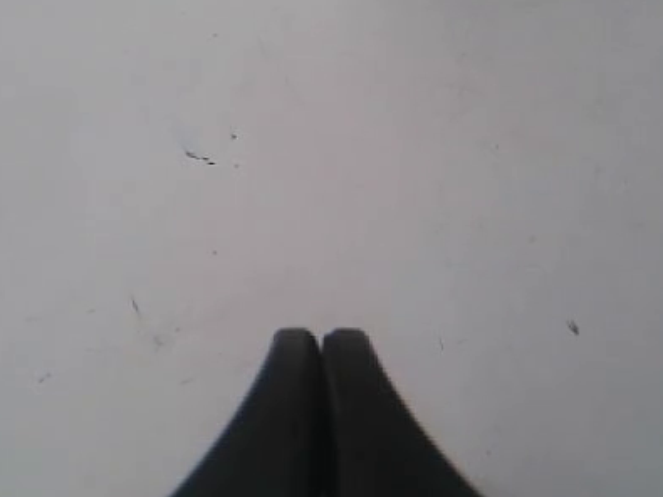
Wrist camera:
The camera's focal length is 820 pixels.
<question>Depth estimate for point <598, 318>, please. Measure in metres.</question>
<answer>The distance from the camera to point <598, 318> is 0.261 metres.</answer>
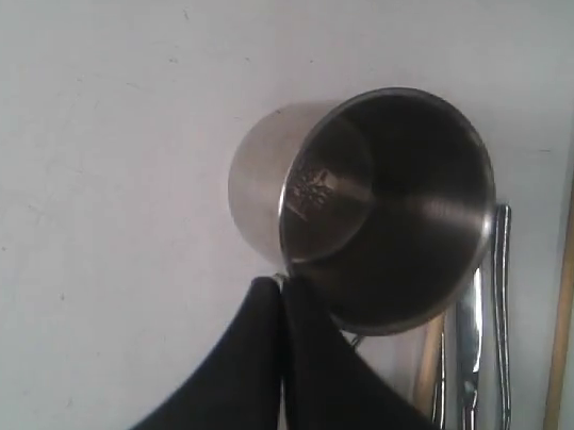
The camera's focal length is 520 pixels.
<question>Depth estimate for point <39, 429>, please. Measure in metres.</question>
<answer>The distance from the camera to point <39, 429> is 0.220 metres.</answer>
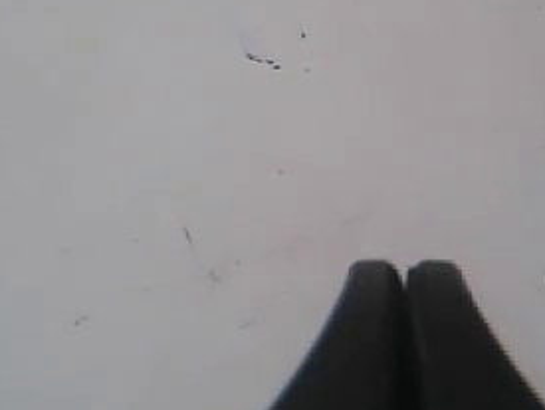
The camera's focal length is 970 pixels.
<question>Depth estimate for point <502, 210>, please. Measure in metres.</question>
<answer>The distance from the camera to point <502, 210> is 0.274 metres.</answer>
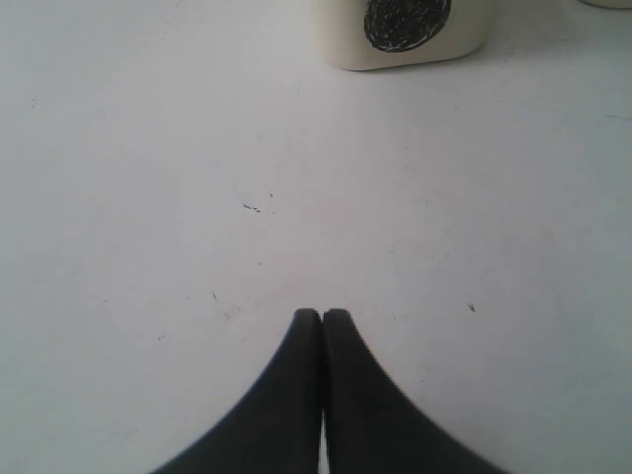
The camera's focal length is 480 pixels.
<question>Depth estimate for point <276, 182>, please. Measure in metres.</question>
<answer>The distance from the camera to point <276, 182> is 0.329 metres.</answer>
